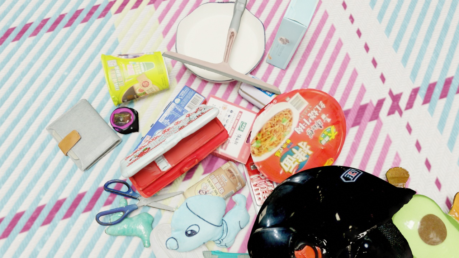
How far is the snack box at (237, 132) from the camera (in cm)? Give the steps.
Opposite edges: (210, 95), (245, 163)
Physical size: about 15.9 cm
Apparent size = sqrt((245 - 210)^2 + (163 - 95)^2) = 76 px
Focal length: about 330 px
Depth = focal length * physical size / apparent size = 330 * 15.9 / 76 = 69.0 cm
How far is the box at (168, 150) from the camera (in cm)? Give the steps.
Opposite edges: (124, 177), (218, 110)
Physical size: about 20.8 cm
Apparent size = sqrt((218 - 124)^2 + (177 - 110)^2) = 115 px
Depth = focal length * physical size / apparent size = 330 * 20.8 / 115 = 59.7 cm
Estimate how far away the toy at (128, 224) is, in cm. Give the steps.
Opposite edges: (110, 215), (152, 229)
Physical size: about 8.5 cm
Apparent size = sqrt((152 - 110)^2 + (229 - 215)^2) = 44 px
Depth = focal length * physical size / apparent size = 330 * 8.5 / 44 = 63.8 cm
